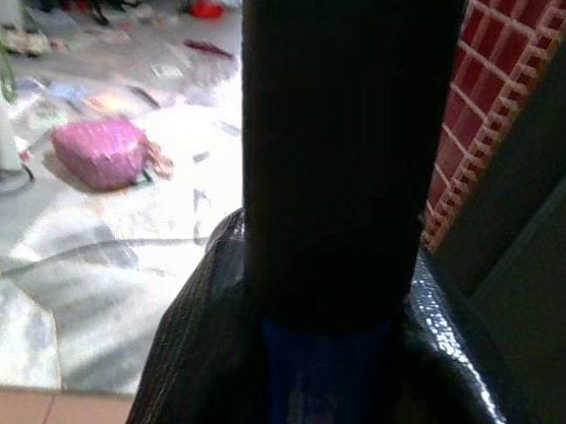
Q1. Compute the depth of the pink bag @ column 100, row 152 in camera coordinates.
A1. about 1.193 metres

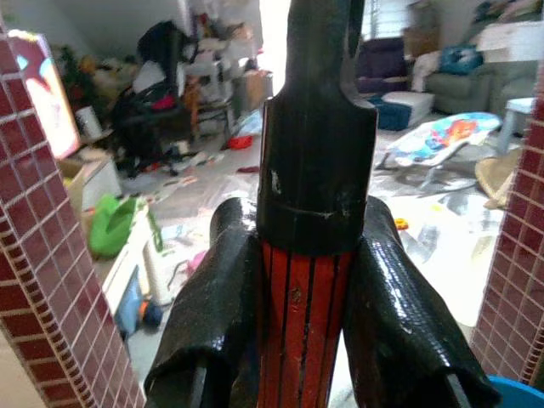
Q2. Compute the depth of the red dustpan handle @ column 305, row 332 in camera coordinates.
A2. about 0.076 metres

